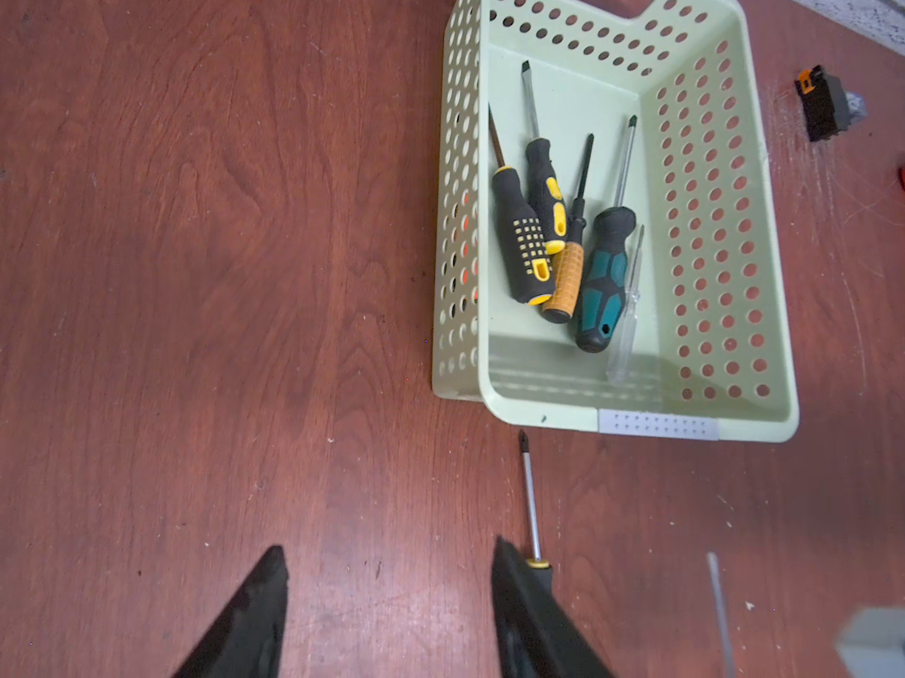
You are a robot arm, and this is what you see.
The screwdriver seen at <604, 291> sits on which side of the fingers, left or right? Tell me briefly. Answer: I'm going with right.
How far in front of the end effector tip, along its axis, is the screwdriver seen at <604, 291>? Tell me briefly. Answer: Looks like 7.8 inches.
